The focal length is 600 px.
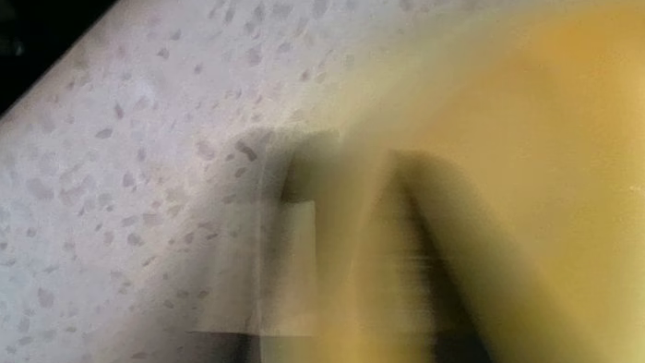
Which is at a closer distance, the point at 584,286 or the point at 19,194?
the point at 19,194

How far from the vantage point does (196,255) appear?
153 mm

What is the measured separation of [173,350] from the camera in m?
0.161

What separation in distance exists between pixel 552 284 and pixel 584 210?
2.4 cm

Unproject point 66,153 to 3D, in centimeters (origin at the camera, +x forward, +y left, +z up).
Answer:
(13.2, 5.7, 0.6)

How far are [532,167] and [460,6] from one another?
4.9 cm

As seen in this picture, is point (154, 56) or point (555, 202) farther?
point (555, 202)

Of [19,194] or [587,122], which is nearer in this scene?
[19,194]

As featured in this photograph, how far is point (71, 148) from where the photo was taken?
13.2cm

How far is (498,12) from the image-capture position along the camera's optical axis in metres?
0.156

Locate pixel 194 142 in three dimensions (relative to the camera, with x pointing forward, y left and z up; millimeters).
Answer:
(144, 31, 9)

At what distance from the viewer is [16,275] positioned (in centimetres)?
13.7

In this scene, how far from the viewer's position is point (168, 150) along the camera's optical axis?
142 millimetres

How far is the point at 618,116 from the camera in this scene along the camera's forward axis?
0.560ft

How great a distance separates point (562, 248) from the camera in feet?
0.587

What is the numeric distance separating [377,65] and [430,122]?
21mm

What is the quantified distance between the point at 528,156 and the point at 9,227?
0.134 meters

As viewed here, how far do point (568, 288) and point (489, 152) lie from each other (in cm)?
5.0

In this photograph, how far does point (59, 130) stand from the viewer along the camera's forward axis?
13.0cm

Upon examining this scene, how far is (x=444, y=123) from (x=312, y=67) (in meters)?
0.038

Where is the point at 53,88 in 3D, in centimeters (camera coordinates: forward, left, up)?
(12.6, 5.8, 2.0)
